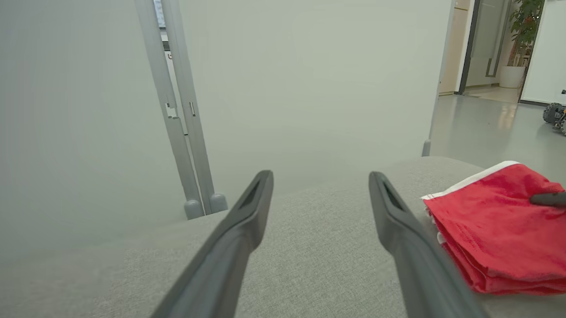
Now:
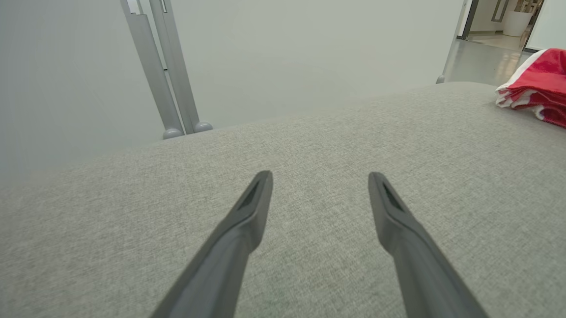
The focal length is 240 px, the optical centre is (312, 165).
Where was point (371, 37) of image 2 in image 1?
[358, 117]
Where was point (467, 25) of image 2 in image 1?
[463, 81]
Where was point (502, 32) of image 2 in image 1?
[499, 84]
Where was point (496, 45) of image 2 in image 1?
[494, 98]
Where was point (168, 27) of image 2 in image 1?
[195, 125]
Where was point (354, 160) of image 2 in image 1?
[315, 242]
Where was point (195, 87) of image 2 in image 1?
[212, 166]
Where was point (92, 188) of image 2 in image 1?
[143, 263]
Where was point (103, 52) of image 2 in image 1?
[145, 145]
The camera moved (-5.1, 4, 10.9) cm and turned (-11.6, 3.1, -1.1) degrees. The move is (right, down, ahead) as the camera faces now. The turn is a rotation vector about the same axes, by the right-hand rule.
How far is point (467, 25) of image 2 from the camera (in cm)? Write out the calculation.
Same point in image 1: (463, 81)
Lens distortion: small
Without the rotation = (463, 81) rotated by (11.6, -3.1, 1.1) degrees = (461, 29)
Parallax in x = 461 - 467 = -6 px, too small to triangulate
Depth: about 342.4 cm
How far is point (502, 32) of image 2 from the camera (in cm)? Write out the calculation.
Same point in image 1: (499, 84)
Lens distortion: too large to triangulate
Depth: about 383.6 cm
